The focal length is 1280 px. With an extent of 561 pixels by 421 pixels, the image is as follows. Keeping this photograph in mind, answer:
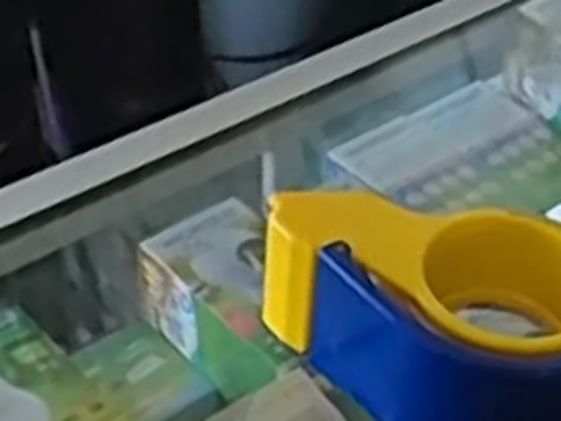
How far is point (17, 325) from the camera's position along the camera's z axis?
63.1 centimetres

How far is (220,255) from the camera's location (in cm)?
67.1

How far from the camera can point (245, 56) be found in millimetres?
1723

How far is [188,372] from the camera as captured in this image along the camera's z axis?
69.1cm

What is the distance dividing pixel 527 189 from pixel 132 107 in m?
0.932

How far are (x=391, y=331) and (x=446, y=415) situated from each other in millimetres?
37

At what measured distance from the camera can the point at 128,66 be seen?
1573 mm

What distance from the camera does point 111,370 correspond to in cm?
68.8

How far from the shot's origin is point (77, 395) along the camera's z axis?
1.978 ft

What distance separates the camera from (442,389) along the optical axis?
18.46 inches

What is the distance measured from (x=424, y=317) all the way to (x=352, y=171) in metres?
0.269

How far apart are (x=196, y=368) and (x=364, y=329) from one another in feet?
0.734

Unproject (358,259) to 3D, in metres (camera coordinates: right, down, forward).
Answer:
(0.030, 0.019, 0.486)

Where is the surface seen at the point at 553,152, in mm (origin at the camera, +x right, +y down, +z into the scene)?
(163, -34, 754)

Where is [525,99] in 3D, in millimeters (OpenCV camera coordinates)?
(151, -69, 782)

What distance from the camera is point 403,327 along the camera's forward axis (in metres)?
0.467
